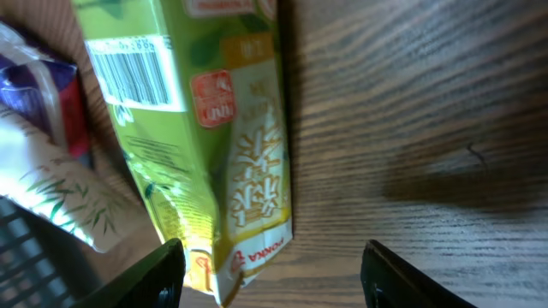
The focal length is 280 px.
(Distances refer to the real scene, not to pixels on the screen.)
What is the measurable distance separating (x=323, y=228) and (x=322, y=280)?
35mm

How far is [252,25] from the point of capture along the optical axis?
8.5cm

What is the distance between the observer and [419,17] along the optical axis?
0.079 m

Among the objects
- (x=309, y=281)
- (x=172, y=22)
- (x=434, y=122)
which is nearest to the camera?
(x=172, y=22)

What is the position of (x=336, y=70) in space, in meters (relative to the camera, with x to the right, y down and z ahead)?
(0.023, -0.030, 0.100)

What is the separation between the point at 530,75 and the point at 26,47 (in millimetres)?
296

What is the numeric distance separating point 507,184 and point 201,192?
0.095 meters

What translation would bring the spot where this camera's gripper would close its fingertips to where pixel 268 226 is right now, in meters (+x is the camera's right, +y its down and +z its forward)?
(-0.001, -0.002, 0.028)

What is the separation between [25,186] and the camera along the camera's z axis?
177mm

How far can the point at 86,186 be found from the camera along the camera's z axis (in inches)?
7.71

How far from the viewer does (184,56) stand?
72 millimetres

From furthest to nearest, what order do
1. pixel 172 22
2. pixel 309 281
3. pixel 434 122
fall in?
pixel 309 281 > pixel 434 122 > pixel 172 22

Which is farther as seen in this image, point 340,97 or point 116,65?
point 340,97

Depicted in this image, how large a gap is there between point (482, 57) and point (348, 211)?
0.238ft

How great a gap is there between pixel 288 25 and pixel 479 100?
67mm

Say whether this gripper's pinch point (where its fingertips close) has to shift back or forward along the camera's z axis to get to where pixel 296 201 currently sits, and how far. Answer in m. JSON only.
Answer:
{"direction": "forward", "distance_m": 0.040}

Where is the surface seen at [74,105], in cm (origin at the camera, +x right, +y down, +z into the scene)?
(-16.1, -3.8, 22.4)

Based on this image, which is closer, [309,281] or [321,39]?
[321,39]

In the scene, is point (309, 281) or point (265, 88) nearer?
point (265, 88)

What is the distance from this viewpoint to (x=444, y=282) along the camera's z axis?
0.106 metres

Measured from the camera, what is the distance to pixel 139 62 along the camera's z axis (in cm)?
7.5

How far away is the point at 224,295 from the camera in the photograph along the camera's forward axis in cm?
11.8

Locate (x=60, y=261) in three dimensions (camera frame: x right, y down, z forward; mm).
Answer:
(-342, 176, 445)

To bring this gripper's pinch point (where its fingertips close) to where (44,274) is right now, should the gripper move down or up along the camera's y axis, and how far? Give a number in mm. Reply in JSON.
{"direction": "down", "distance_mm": 153}

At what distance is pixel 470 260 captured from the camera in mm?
97

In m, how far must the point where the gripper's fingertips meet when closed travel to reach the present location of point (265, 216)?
0.025

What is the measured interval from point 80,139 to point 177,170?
0.210 meters
